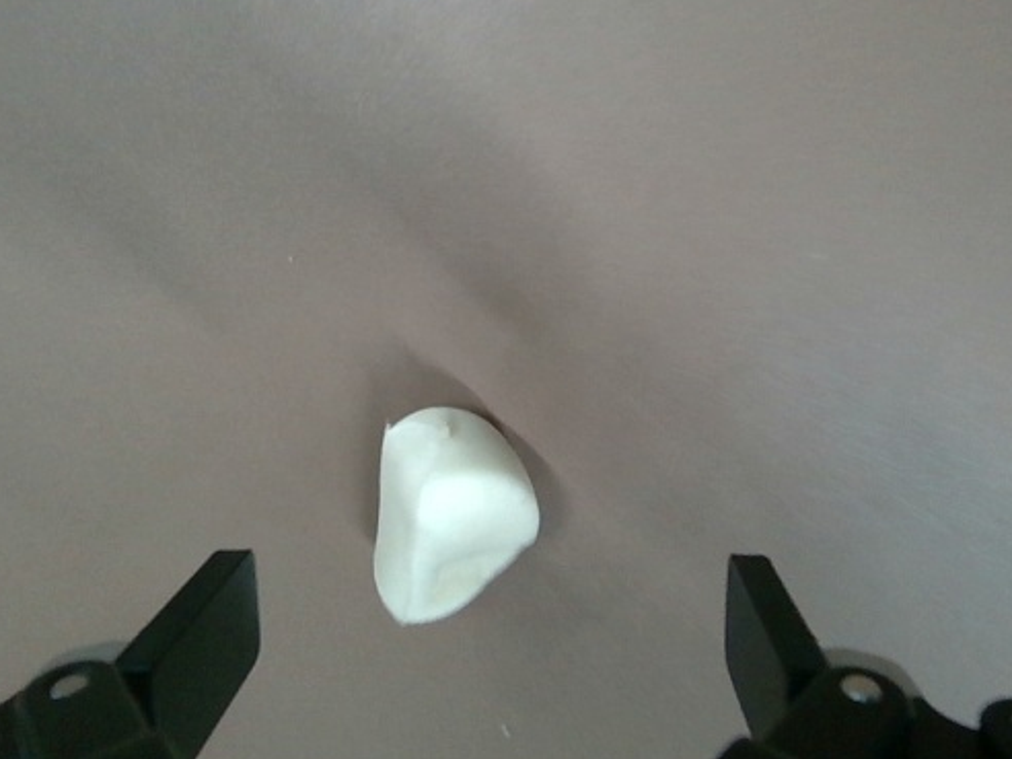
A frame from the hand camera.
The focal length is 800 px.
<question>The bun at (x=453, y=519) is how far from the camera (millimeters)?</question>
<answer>233</answer>
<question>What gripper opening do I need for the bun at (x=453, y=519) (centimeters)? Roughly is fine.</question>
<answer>5</answer>
